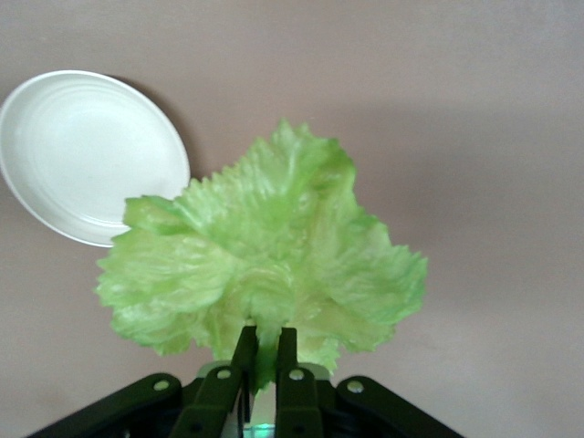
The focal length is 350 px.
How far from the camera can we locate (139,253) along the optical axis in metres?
0.149

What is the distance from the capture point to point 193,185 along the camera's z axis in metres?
0.148

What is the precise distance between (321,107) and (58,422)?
348 millimetres

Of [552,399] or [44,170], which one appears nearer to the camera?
[44,170]

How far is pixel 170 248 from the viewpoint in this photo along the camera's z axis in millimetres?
149

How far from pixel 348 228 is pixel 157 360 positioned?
0.506 metres

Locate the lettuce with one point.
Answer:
(265,256)

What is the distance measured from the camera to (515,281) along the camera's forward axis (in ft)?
1.633

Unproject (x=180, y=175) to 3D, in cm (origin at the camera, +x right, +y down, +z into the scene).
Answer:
(-12.5, -4.9, 38.5)

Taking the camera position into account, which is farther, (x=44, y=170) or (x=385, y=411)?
(x=44, y=170)

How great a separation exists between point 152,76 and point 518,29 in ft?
1.227

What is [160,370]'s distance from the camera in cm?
55.4

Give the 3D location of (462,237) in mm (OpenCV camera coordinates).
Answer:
(220, 22, 461)

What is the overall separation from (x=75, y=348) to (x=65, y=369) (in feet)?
0.170

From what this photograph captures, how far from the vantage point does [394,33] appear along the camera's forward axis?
13.75 inches

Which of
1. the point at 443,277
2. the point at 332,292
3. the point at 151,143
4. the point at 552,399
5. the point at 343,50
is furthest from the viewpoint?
the point at 552,399

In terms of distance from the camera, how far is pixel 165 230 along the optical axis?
0.146 m

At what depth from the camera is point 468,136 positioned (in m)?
0.400
